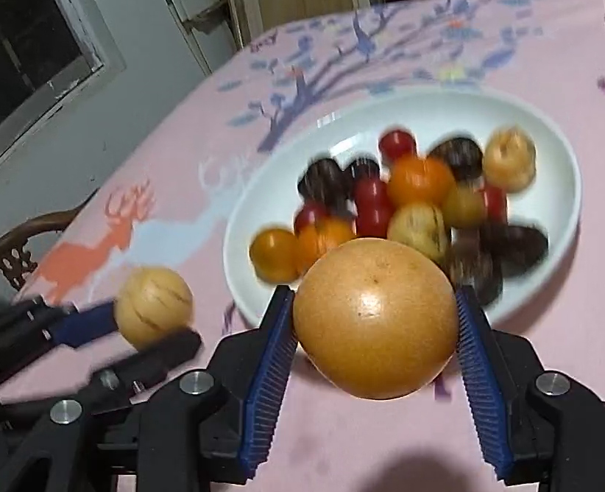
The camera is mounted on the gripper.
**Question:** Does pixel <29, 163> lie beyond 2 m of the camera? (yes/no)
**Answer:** No

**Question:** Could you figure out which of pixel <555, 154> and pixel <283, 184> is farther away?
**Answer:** As for pixel <555, 154> and pixel <283, 184>, the farther away is pixel <283, 184>.

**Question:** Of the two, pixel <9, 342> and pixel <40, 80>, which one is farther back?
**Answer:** Of pixel <9, 342> and pixel <40, 80>, the one farther from the camera is pixel <40, 80>.

